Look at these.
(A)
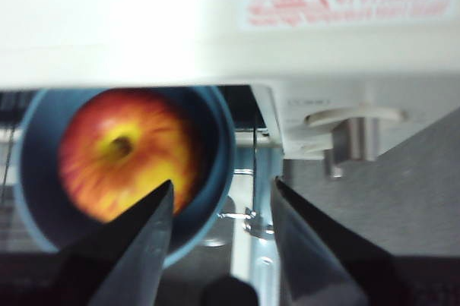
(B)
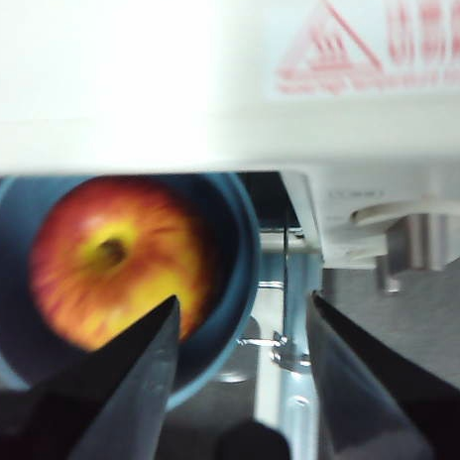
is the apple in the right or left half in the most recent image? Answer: left
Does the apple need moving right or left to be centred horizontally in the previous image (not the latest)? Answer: right
